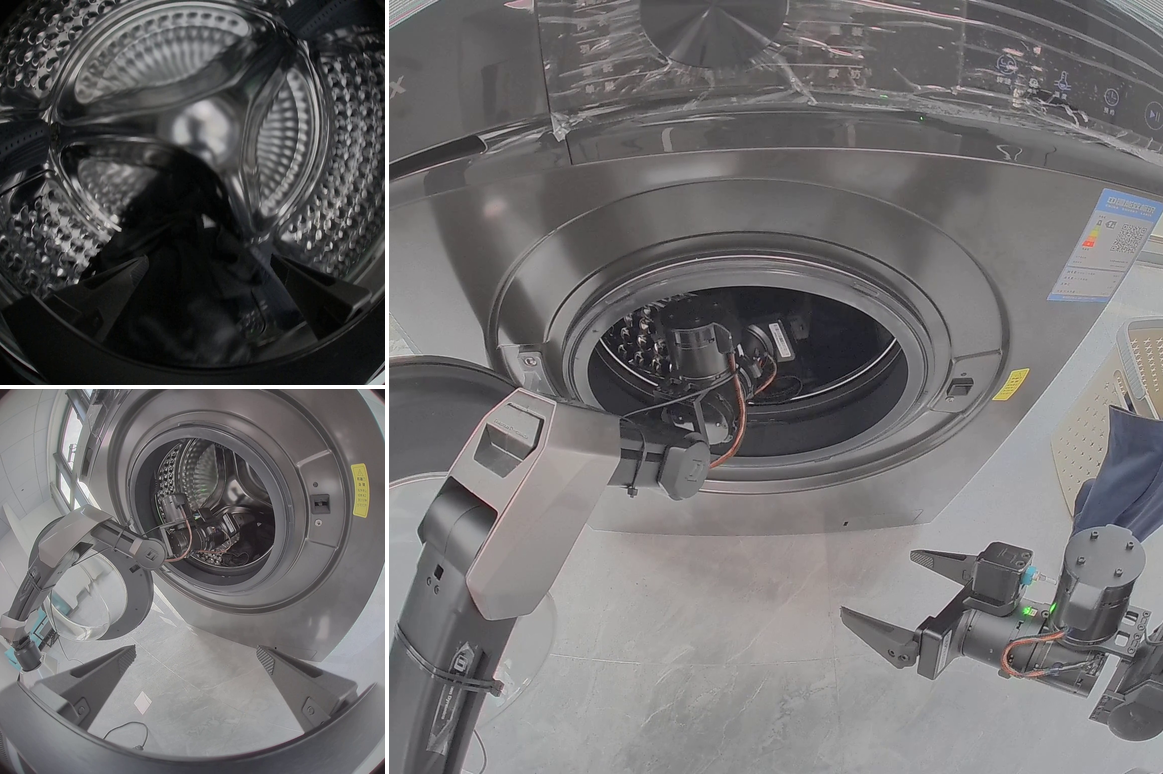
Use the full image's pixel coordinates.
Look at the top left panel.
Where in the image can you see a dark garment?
(177, 241)

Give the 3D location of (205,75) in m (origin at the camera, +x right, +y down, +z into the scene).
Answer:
(0.012, -0.143, 0.124)

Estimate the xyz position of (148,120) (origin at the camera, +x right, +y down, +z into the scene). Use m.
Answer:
(-0.057, -0.091, 0.149)

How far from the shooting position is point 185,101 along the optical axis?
13.7 cm

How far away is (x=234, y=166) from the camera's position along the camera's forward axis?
0.179 metres

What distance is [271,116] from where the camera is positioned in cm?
16.0

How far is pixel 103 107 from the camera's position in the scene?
14.4 centimetres

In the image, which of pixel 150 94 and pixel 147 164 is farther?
pixel 147 164

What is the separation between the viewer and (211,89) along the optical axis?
0.130 m

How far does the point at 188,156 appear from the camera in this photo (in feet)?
0.564

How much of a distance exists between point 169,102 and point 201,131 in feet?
0.178

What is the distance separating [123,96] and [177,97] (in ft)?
0.247

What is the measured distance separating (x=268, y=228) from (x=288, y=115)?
0.226 m

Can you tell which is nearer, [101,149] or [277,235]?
[101,149]

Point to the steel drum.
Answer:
(362, 150)

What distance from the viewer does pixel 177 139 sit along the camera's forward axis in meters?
0.160

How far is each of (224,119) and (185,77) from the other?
0.073 meters

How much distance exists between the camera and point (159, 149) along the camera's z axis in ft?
0.551
